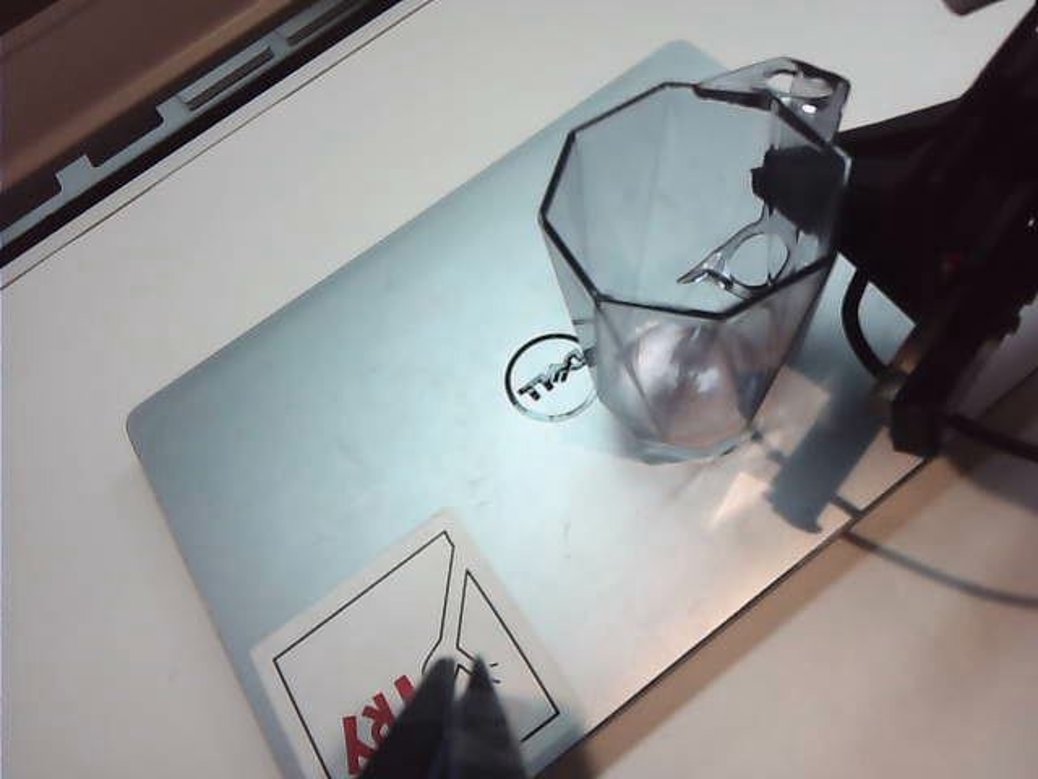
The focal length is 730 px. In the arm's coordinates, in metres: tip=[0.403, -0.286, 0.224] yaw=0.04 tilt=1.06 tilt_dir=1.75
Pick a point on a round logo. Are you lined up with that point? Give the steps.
Round logo: pixel (549, 388)
Where the gripper would land if it went straight down: below the image
Error right in the image ≈ -0.023 m
Error up in the image ≈ 0.137 m
Image right, in the arm's axes = (cos(yaw), sin(yaw)) = (cos(0.04), sin(0.04)) = (0.999, 0.040)
Image up, in the arm's axes = (-sin(yaw), cos(yaw)) = (-0.040, 0.999)
Move = error right · image right + error up · image up = -0.023 · (0.999, 0.040) + 0.137 · (-0.040, 0.999) = (-0.028, 0.136) m
Goal = tip + move = (0.403, -0.286) + (-0.028, 0.136) = (0.375, -0.150) m
Length of the move = √((-0.028)² + 0.136²) = 0.139 m
Lined up (within 0.02 m)? 0.139 ≥ 0.02, so no
